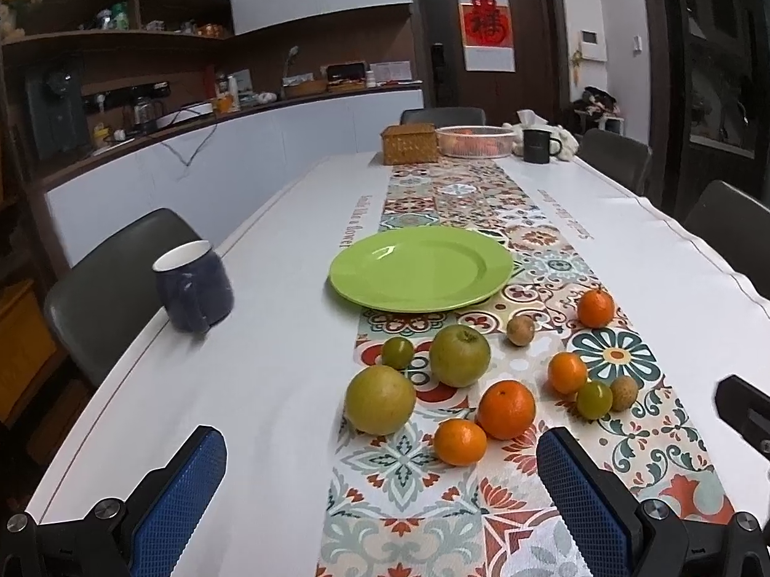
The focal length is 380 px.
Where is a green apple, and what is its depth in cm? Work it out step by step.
Position in the image: (460, 355)
Endpoints: (450, 386), (468, 326)
Apparent span = sqrt((468 - 450)^2 + (386 - 326)^2) = 63 px
Physical span ≈ 4.9 cm
Depth = focal length * physical span / apparent span = 380 * 4.9 / 63 = 29.6 cm
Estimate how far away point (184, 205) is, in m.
1.21
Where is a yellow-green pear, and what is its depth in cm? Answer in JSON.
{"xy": [380, 400], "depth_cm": 24.7}
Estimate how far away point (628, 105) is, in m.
1.60
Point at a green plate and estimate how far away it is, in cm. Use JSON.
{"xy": [421, 269], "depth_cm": 46.3}
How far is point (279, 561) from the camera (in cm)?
19.2
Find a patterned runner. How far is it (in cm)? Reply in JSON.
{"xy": [417, 520], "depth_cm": 21.1}
